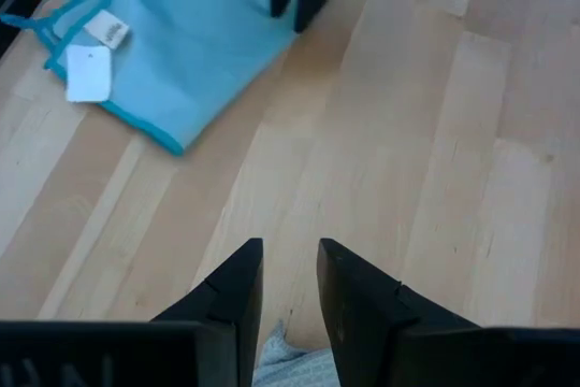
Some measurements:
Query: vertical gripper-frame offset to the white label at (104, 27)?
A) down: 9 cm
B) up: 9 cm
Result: B
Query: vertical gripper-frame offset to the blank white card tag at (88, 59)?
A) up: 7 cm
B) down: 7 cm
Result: A
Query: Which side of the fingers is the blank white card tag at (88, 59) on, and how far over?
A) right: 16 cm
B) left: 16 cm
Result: B
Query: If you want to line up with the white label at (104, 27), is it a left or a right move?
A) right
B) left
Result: B
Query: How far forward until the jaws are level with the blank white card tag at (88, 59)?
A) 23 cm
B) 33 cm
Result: A
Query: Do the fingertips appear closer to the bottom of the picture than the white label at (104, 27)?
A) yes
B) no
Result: A
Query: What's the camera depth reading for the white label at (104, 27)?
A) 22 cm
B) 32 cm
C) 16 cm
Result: B
